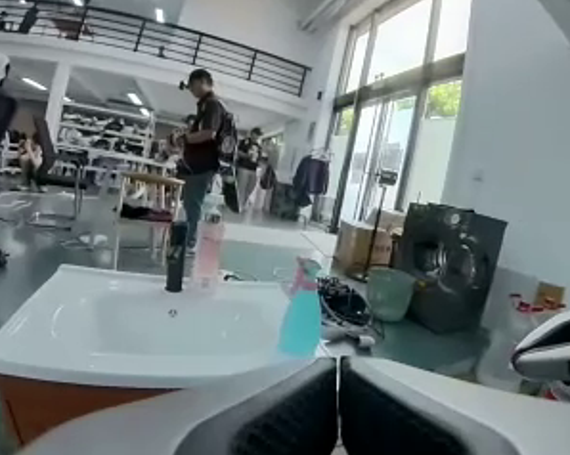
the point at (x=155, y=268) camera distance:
220 centimeters.
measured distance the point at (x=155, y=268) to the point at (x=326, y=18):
662 centimeters.
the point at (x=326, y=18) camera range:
585 centimeters.
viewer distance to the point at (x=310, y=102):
639 centimeters.
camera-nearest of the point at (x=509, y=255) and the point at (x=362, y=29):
The point at (x=509, y=255).
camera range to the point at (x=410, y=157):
369 centimeters.
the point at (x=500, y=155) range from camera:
213 centimeters.
